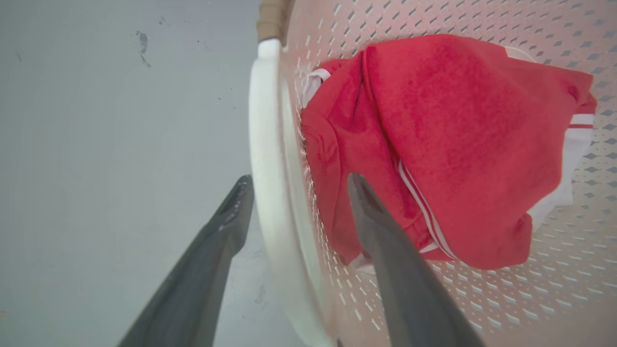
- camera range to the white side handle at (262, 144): 0.079 m.
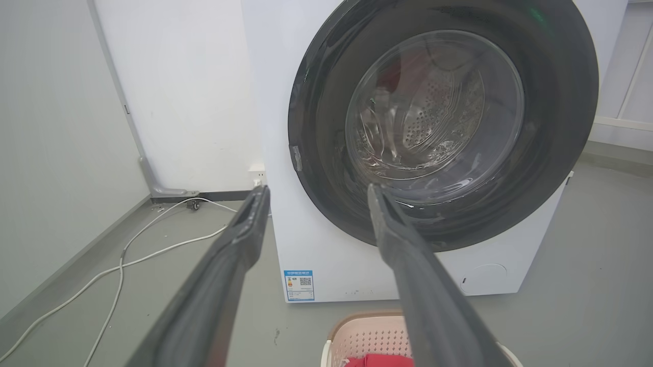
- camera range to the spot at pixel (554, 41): 0.339 m.
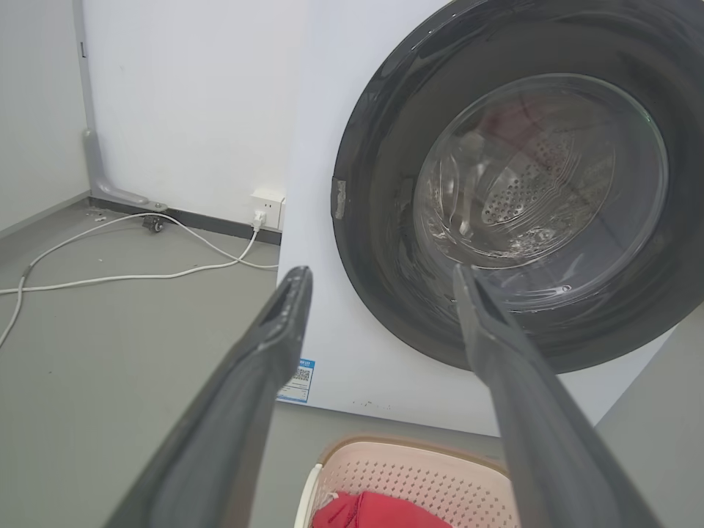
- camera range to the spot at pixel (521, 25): 0.317 m.
